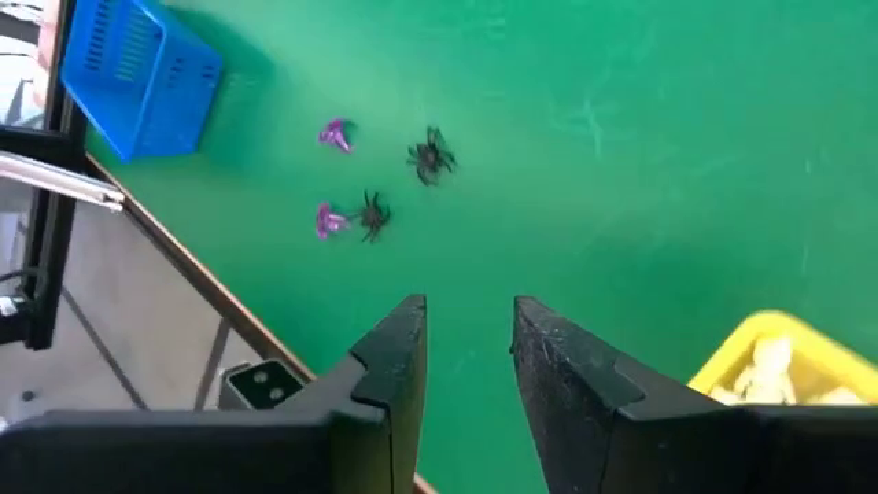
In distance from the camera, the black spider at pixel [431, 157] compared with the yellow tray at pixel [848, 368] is farther.
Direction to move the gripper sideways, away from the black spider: right.
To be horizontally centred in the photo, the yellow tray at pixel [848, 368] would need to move left.
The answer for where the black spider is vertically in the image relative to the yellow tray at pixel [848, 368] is up.
